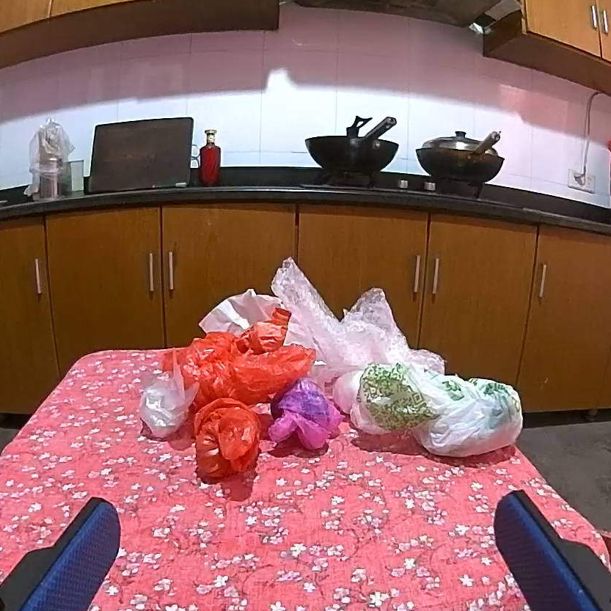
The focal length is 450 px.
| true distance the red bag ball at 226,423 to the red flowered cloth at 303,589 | 156 millimeters. |
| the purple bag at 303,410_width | 64 millimeters. |
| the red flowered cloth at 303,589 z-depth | 274 millimeters. |
